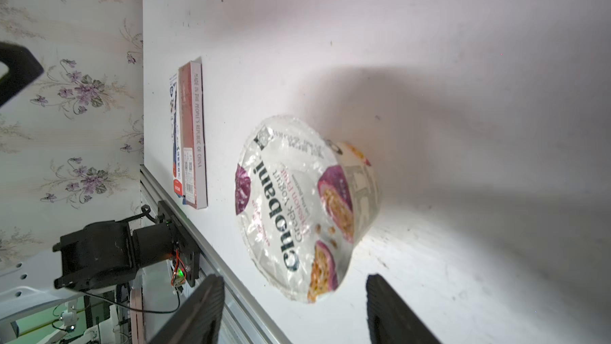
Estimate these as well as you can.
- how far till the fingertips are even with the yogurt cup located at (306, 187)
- 22 mm.
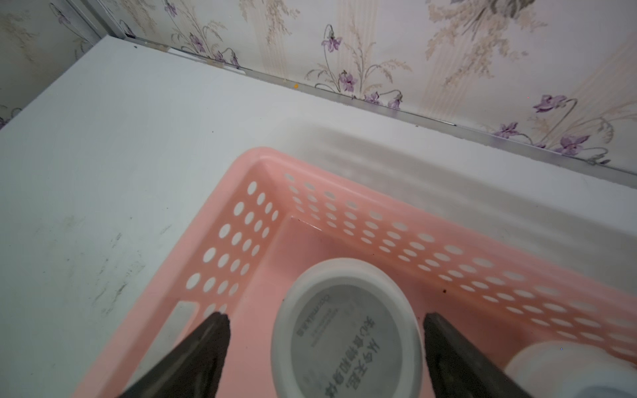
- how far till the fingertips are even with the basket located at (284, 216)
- 115 mm.
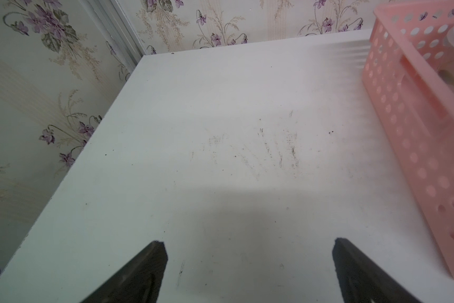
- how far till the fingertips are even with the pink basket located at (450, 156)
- 43 mm.
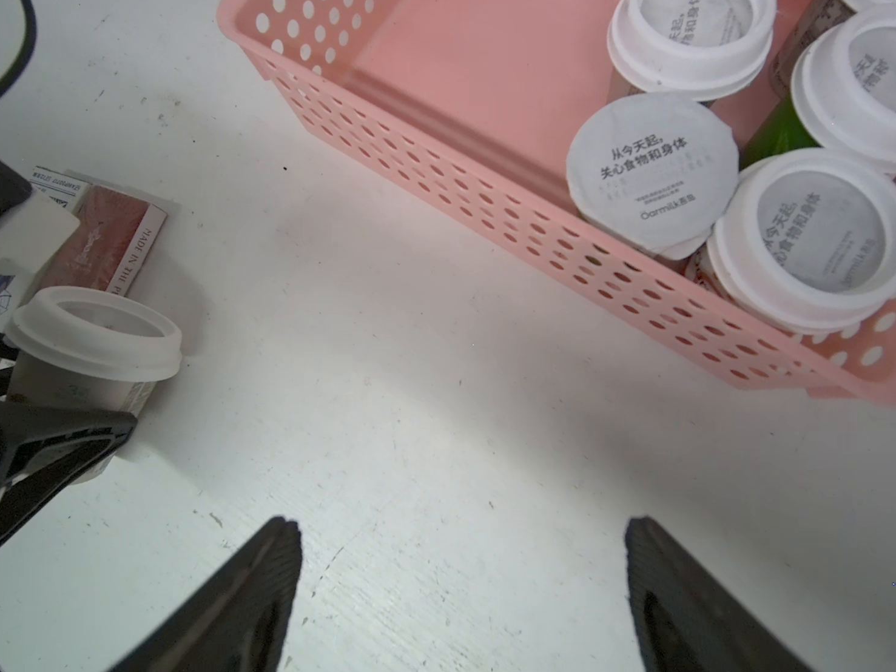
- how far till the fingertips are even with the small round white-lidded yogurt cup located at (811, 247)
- 97 mm.
